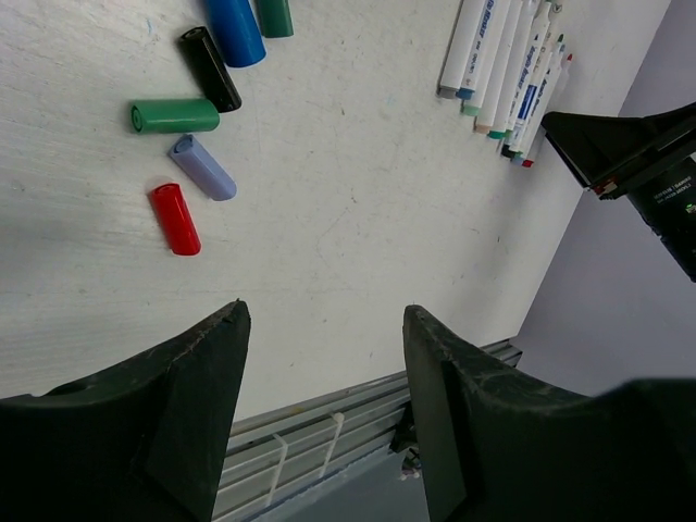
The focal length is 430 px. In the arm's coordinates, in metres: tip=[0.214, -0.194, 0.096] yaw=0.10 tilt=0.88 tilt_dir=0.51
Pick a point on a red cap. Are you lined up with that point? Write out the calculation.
Red cap: pixel (175, 218)
Going straight down, the gripper lands at: (204, 240)
Offset right in the picture ≈ -0.010 m
Offset up in the picture ≈ 0.016 m
Picture right, in the arm's axes = (cos(yaw), sin(yaw)) = (cos(0.10), sin(0.10)) = (0.995, 0.100)
Picture up, in the arm's axes = (-sin(yaw), cos(yaw)) = (-0.100, 0.995)
Move = offset right × picture right + offset up × picture up = -0.010 × (0.995, 0.100) + 0.016 × (-0.100, 0.995) = (-0.012, 0.015) m
New position = tip + move = (0.214, -0.194) + (-0.012, 0.015) = (0.202, -0.179) m
Length of the move = √((-0.012)² + 0.015²) = 0.019 m
Lined up (within 0.02 m)? 0.019 < 0.02, so yes
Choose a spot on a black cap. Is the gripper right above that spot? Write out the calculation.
Black cap: pixel (209, 67)
Going straight down, the gripper lands at: (204, 240)
Offset right in the picture ≈ 0.014 m
Offset up in the picture ≈ 0.071 m
Picture right, in the arm's axes = (cos(yaw), sin(yaw)) = (cos(0.10), sin(0.10)) = (0.995, 0.100)
Picture up, in the arm's axes = (-sin(yaw), cos(yaw)) = (-0.100, 0.995)
Move = offset right × picture right + offset up × picture up = 0.014 × (0.995, 0.100) + 0.071 × (-0.100, 0.995) = (0.007, 0.072) m
New position = tip + move = (0.214, -0.194) + (0.007, 0.072) = (0.221, -0.122) m
Length of the move = √(0.007² + 0.072²) = 0.072 m
Lined up (within 0.02 m)? 0.072 ≥ 0.02, so no
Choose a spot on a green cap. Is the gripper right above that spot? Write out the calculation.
Green cap: pixel (175, 115)
Going straight down, the gripper lands at: (204, 240)
Offset right in the picture ≈ -0.002 m
Offset up in the picture ≈ 0.057 m
Picture right, in the arm's axes = (cos(yaw), sin(yaw)) = (cos(0.10), sin(0.10)) = (0.995, 0.100)
Picture up, in the arm's axes = (-sin(yaw), cos(yaw)) = (-0.100, 0.995)
Move = offset right × picture right + offset up × picture up = -0.002 × (0.995, 0.100) + 0.057 × (-0.100, 0.995) = (-0.008, 0.057) m
New position = tip + move = (0.214, -0.194) + (-0.008, 0.057) = (0.206, -0.137) m
Length of the move = √((-0.008)² + 0.057²) = 0.058 m
Lined up (within 0.02 m)? 0.058 ≥ 0.02, so no
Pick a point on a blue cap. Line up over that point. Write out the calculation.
Blue cap: pixel (236, 26)
Going straight down, the gripper lands at: (204, 240)
Offset right in the picture ≈ 0.026 m
Offset up in the picture ≈ 0.085 m
Picture right, in the arm's axes = (cos(yaw), sin(yaw)) = (cos(0.10), sin(0.10)) = (0.995, 0.100)
Picture up, in the arm's axes = (-sin(yaw), cos(yaw)) = (-0.100, 0.995)
Move = offset right × picture right + offset up × picture up = 0.026 × (0.995, 0.100) + 0.085 × (-0.100, 0.995) = (0.017, 0.087) m
New position = tip + move = (0.214, -0.194) + (0.017, 0.087) = (0.231, -0.107) m
Length of the move = √(0.017² + 0.087²) = 0.089 m
Lined up before moving (within 0.02 m)? 0.089 ≥ 0.02, so no
